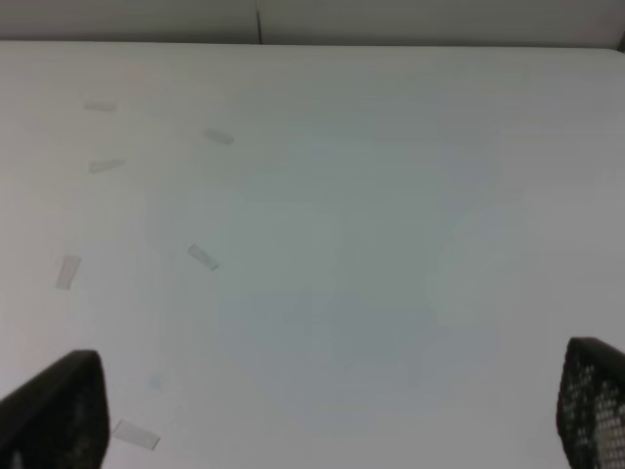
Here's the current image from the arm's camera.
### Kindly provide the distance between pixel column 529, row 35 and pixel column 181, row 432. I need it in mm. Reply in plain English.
Straight-line distance, pixel column 529, row 35 to pixel column 181, row 432: 562 mm.

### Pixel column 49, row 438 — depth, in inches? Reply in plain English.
Along the camera's viewing axis, pixel column 49, row 438 is 4.1 in out.

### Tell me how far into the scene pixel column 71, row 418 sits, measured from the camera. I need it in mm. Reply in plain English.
Seen from the camera, pixel column 71, row 418 lies at a depth of 111 mm.

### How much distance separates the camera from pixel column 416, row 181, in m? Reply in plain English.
In camera coordinates, pixel column 416, row 181 has a depth of 0.526 m.

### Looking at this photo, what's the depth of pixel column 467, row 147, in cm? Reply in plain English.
The depth of pixel column 467, row 147 is 55.6 cm.

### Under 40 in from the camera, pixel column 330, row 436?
Yes.

